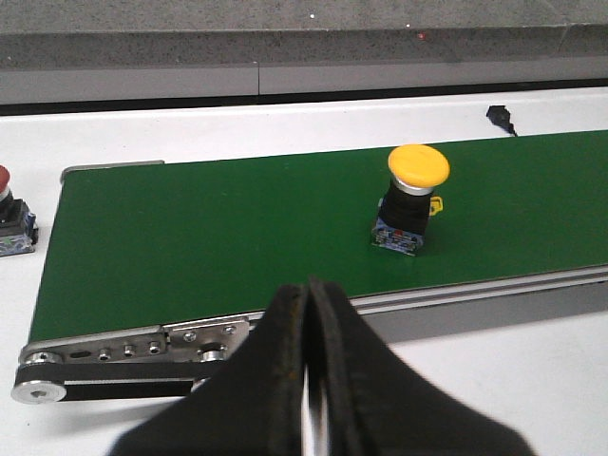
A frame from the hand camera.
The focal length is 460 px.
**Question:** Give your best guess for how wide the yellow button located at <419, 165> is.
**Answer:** Approximately 3.7 cm.

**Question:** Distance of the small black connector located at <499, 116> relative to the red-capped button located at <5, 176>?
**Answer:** Approximately 52.6 cm.

